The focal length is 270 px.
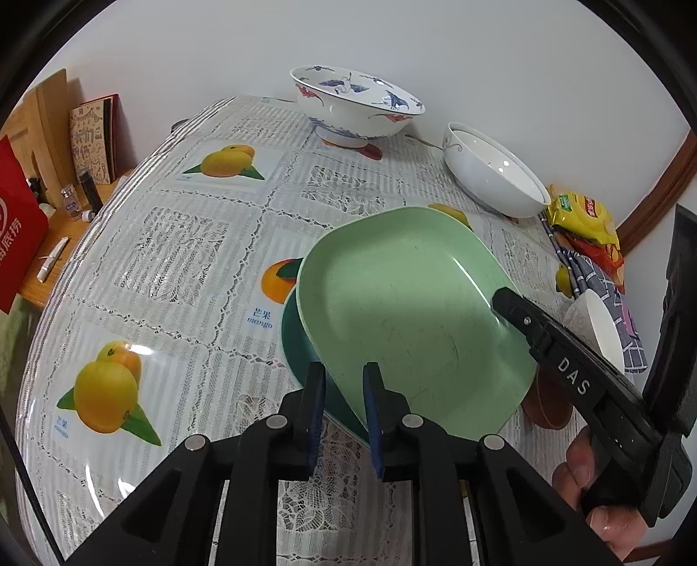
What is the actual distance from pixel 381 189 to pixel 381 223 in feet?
0.43

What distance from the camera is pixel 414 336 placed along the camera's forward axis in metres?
0.15

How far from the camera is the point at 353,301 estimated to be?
15.1 centimetres

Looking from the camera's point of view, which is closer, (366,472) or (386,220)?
(366,472)

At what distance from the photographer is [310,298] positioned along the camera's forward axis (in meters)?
0.14

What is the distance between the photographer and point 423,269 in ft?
0.57

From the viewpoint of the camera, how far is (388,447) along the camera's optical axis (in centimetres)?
6.9

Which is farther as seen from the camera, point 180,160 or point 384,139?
point 384,139

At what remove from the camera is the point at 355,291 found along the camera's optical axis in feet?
0.51

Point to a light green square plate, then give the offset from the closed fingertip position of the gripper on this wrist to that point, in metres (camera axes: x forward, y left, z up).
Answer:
[414, 314], offset (0.029, -0.043, 0.028)

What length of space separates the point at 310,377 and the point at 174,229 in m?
0.17

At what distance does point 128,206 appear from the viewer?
6.99 inches

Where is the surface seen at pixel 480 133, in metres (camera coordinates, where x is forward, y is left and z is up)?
(0.359, -0.241, 0.299)

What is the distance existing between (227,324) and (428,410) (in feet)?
0.43

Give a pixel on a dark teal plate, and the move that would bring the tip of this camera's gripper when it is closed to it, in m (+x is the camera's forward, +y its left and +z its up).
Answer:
(296,344), offset (-0.003, 0.023, 0.015)

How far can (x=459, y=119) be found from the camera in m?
0.35

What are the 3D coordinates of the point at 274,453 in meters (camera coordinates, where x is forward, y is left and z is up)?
(0.066, 0.020, -0.043)

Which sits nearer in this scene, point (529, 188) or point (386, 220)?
point (386, 220)

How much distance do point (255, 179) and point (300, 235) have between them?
0.08 metres
